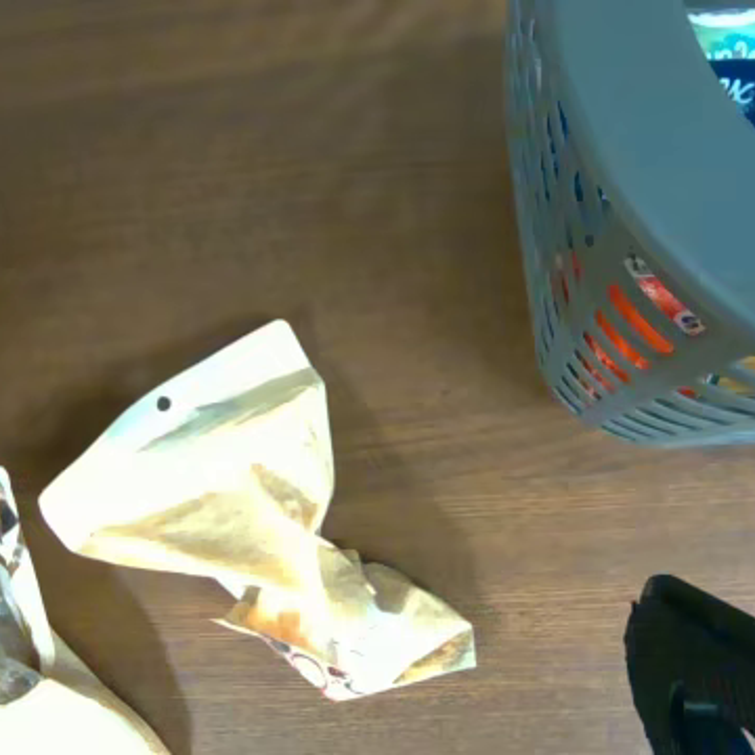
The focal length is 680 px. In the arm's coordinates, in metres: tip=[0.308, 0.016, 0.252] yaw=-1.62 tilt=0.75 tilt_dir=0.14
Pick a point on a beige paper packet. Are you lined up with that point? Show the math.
Beige paper packet: pixel (196, 493)
Going straight down, the gripper lands at: (381, 588)
Offset right in the image ≈ -0.090 m
Offset up in the image ≈ 0.044 m
Image right, in the arm's axes = (cos(yaw), sin(yaw)) = (cos(-1.62), sin(-1.62)) = (-0.049, -0.999)
Image up, in the arm's axes = (-sin(yaw), cos(yaw)) = (0.999, -0.049)
Move = offset right × image right + offset up × image up = -0.090 × (-0.049, -0.999) + 0.044 × (0.999, -0.049) = (0.048, 0.088) m
Target = tip + move = (0.308, 0.016) + (0.048, 0.088) = (0.356, 0.104) m
Length of the move = √(0.048² + 0.088²) = 0.100 m
Lined up (within 0.02 m)? 0.100 ≥ 0.02, so no
